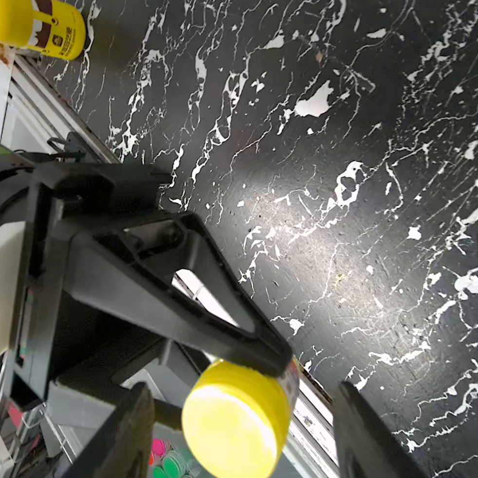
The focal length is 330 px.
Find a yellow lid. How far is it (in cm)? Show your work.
Pixel: (235, 412)
Opposite edges: (184, 405), (284, 443)
Apparent size = √((284 - 184)² + (443 - 405)²) = 107 px
True size ≈ 3.2 cm
Depth = focal length × true size / apparent size = 330 × 3.2 / 107 = 9.9 cm
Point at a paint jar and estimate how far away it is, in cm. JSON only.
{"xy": [24, 19], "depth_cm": 42.1}
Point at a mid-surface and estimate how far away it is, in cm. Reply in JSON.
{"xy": [424, 102], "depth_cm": 27.5}
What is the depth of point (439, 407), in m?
0.30
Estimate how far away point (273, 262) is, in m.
0.37
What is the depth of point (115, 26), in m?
0.46
